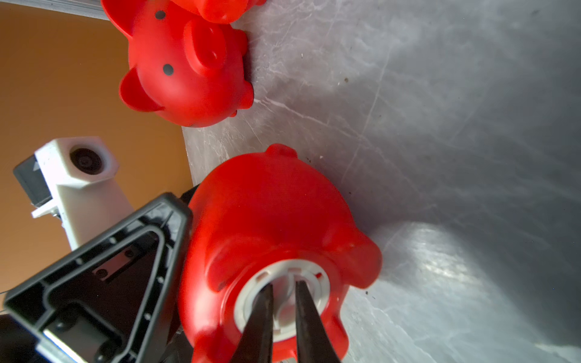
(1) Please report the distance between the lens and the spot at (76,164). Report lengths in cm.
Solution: 14 cm or so.
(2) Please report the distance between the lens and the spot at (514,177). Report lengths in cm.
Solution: 7 cm or so.
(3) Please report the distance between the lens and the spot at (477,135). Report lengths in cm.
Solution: 8 cm or so.
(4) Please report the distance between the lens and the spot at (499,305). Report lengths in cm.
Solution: 8 cm or so.
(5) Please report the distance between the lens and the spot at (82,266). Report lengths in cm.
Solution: 8 cm or so.
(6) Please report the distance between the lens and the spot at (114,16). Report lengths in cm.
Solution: 15 cm or so.
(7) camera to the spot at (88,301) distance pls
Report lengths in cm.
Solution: Maybe 9 cm.
